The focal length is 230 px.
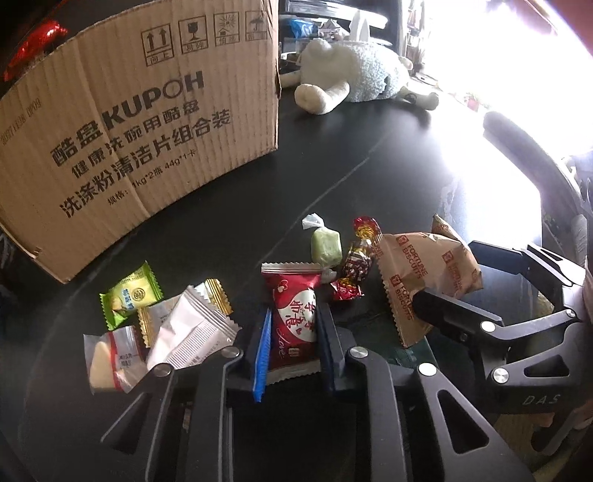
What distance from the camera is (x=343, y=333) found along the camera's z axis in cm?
9.2

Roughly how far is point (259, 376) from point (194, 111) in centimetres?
15.0

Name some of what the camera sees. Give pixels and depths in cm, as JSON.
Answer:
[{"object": "black table", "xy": [370, 166], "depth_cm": 20.2}, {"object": "red heart-print packet", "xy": [293, 315], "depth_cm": 10.8}]

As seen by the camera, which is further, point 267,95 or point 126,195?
point 267,95

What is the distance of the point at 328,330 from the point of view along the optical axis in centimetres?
9.3

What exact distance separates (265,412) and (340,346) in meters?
0.060

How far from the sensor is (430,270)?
0.113 m

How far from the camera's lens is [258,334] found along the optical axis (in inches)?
3.54

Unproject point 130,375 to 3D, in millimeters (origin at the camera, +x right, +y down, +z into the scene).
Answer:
(-95, 72, 93)

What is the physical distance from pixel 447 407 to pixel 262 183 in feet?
0.609

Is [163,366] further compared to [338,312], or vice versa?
[338,312]

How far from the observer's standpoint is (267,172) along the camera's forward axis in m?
0.187

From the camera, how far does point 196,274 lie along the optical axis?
0.446ft

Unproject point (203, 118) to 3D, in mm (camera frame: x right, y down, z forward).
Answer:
(-60, -89, 124)

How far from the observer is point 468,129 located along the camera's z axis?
1.073 ft

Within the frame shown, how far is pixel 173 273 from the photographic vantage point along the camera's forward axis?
0.135 metres

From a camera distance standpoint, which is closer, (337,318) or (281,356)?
(281,356)
